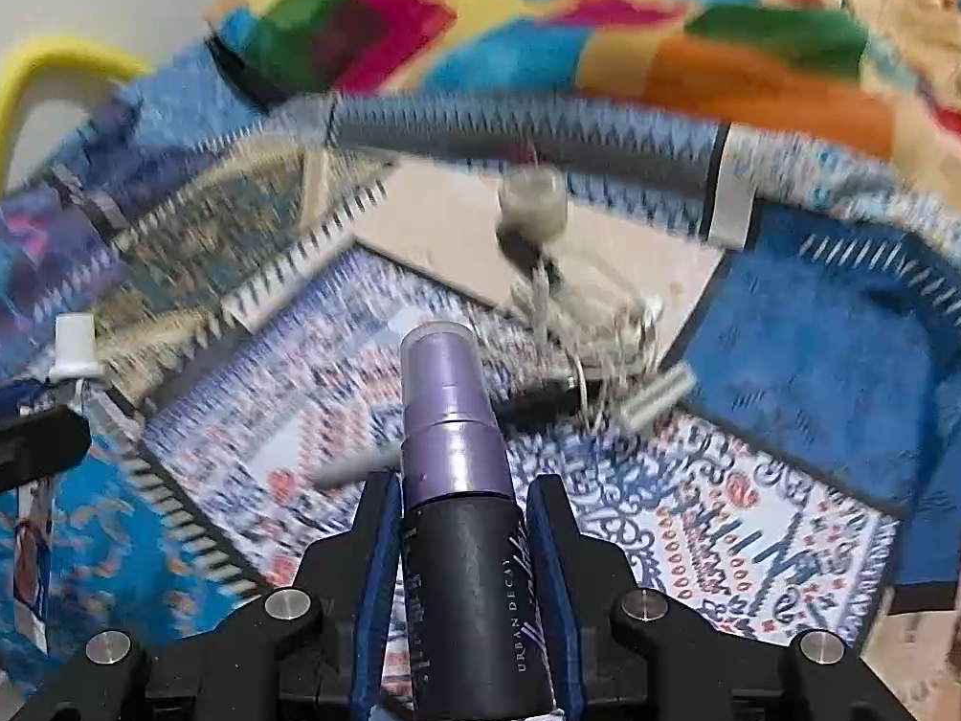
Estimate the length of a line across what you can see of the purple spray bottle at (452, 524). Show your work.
Physical size ~ 2.1 cm
Opposite edges: (404, 533), (522, 512)
Apparent size = sqrt((522 - 404)**2 + (533 - 512)**2) = 120 px
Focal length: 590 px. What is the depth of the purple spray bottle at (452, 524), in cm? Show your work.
Depth = focal length * physical size / apparent size = 590 * 2.1 / 120 = 10.3 cm
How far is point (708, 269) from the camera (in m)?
0.285
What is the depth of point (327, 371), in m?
0.283
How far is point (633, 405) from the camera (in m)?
0.223
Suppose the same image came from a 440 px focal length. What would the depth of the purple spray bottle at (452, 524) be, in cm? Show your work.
Depth = focal length * physical size / apparent size = 440 * 2.1 / 120 = 7.7 cm
